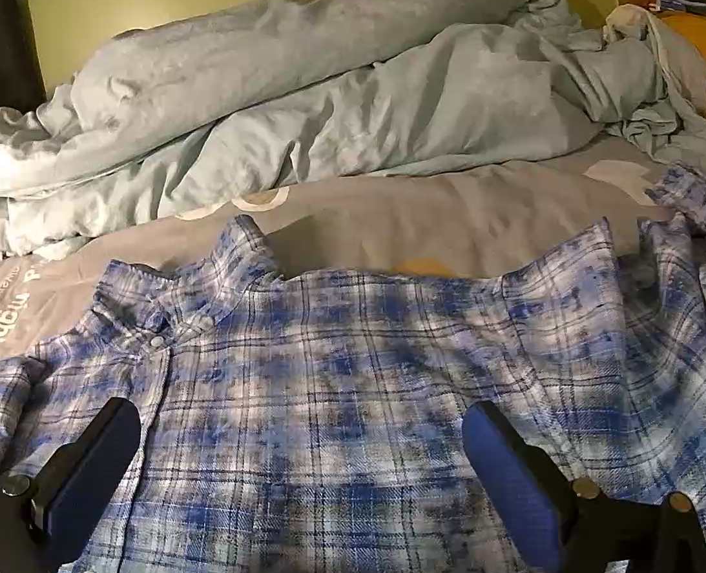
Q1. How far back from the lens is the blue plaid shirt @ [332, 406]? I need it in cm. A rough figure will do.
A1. Around 23 centimetres.

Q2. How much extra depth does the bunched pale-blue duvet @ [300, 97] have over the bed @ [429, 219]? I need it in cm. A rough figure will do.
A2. by 8 centimetres

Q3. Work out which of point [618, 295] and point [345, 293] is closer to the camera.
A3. Point [618, 295] sits closer.

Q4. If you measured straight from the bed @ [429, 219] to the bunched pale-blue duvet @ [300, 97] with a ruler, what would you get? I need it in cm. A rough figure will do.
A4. Around 23 centimetres, point to point.

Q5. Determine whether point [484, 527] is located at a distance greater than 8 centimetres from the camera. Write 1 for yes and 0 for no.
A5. 1

